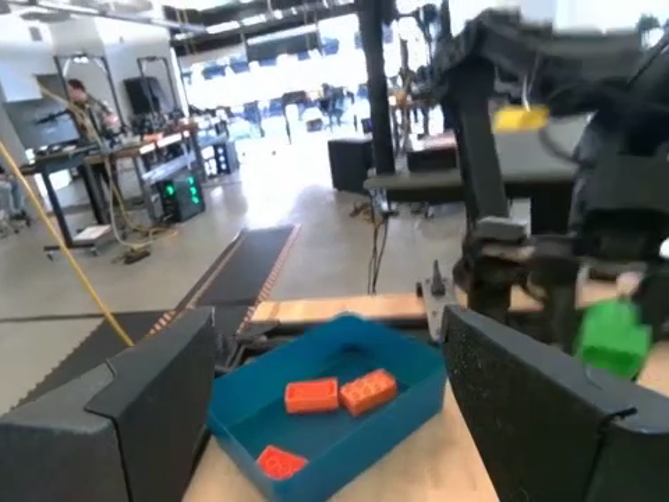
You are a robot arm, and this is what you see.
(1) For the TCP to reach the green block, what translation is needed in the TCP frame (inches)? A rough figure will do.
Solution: Expressed in the hand's own frame, the displacement to the green block is 8in right, 4in down and 6in forward.
